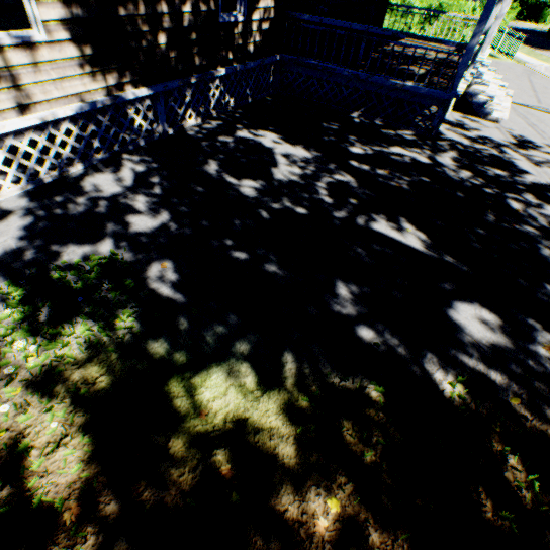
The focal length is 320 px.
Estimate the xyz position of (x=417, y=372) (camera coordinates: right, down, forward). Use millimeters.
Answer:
(1539, 1063, 3599)

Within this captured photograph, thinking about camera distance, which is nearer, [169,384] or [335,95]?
[169,384]

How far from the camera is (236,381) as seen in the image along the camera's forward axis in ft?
10.7

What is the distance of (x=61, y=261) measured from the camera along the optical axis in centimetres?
408

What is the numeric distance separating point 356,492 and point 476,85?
491 inches

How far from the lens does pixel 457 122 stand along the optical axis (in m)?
10.1

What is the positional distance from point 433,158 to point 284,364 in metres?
6.92

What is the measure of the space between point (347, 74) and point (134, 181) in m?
6.72

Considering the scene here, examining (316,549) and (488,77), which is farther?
(488,77)

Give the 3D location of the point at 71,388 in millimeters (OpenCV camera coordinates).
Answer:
(-1934, 1076, 2995)

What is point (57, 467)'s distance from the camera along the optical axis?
2544 millimetres

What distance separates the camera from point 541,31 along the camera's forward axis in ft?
119

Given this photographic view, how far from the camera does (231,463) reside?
2.73 meters

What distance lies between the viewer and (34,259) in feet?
13.4

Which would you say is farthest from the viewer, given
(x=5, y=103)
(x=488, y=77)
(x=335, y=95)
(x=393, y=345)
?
(x=488, y=77)

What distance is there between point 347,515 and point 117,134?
778cm

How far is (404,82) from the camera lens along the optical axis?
8522 millimetres

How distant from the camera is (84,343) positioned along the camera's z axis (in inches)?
132

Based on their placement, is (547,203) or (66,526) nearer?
(66,526)

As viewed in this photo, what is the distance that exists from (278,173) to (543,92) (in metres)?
15.2

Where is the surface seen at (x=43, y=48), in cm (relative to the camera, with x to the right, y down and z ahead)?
(-331, -324, 447)

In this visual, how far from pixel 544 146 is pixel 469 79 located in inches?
112

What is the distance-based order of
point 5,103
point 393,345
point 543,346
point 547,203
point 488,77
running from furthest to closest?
point 488,77, point 547,203, point 5,103, point 543,346, point 393,345
